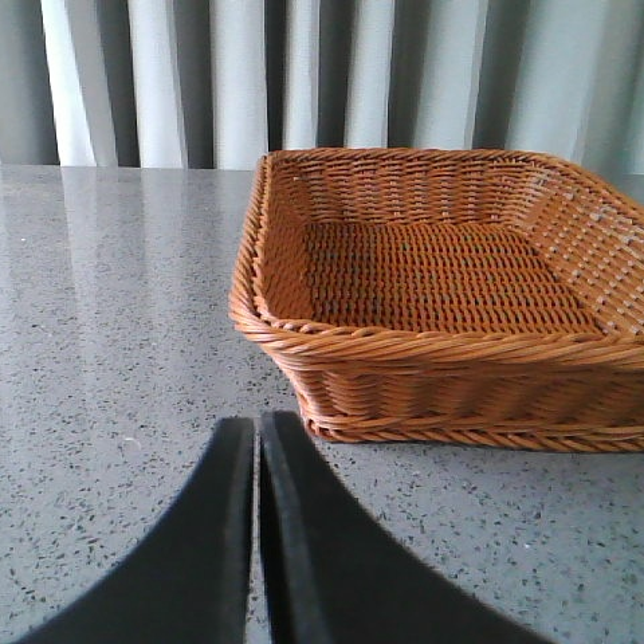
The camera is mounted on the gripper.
<question>Still short of the brown wicker basket at (430,362) after the jaws advance 7 cm straight ahead?</question>
<answer>Yes</answer>
<question>Operator check: the brown wicker basket at (430,362) left or right of TCP?</question>
<answer>Right</answer>
